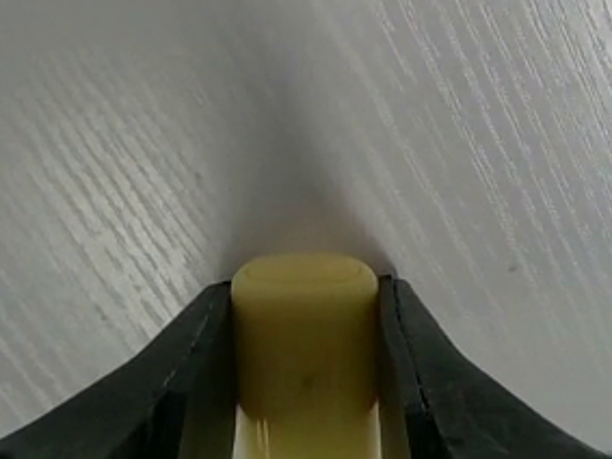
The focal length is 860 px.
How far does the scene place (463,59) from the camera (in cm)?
13.7

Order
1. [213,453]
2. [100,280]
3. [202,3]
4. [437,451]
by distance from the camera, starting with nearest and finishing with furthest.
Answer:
[437,451] → [213,453] → [202,3] → [100,280]

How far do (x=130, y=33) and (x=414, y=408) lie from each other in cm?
8.0

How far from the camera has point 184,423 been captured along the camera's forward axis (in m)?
0.091

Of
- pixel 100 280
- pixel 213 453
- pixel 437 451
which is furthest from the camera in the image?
pixel 100 280

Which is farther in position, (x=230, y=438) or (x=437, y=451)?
(x=230, y=438)

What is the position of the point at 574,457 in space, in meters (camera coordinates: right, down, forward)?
(0.023, 0.020, 0.074)

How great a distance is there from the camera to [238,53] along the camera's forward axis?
0.452ft

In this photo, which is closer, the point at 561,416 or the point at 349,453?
the point at 349,453

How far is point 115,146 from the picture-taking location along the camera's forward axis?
14.5cm

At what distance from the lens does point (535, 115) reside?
0.458ft

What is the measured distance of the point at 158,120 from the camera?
0.143m

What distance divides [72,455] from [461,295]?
90mm

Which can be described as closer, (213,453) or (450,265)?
(213,453)

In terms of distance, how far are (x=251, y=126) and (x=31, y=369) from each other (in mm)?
64

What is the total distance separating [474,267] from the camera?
151mm

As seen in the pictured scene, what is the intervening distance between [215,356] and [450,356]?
32 millimetres

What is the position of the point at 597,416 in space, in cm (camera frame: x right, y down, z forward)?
(5.6, 3.6, 16.2)

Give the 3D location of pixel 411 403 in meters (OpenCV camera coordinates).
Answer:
(0.011, 0.018, 0.091)

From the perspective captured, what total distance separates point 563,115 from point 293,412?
0.065 m

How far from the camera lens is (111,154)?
0.146m

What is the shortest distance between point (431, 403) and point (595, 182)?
0.070 m

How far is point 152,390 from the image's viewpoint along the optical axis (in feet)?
0.314
